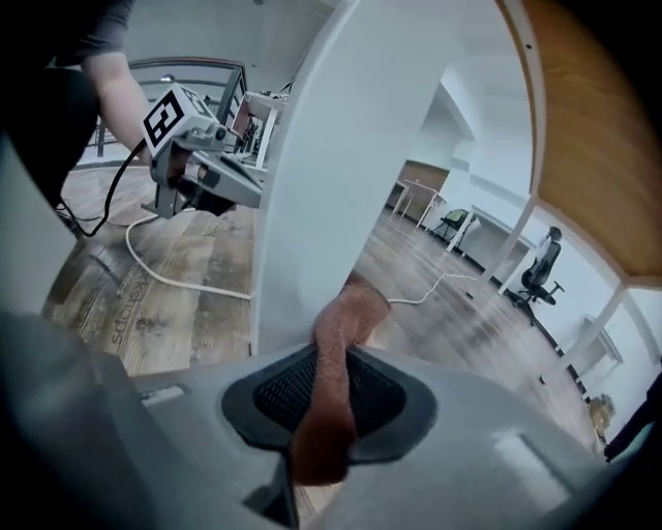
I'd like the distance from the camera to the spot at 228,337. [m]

0.187 m

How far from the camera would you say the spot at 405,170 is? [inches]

132.0 in

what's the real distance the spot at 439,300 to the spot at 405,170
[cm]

407.1 cm

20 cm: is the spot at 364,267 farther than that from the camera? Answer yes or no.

yes

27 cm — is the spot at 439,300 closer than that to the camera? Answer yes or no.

no

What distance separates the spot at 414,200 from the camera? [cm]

323.7 cm

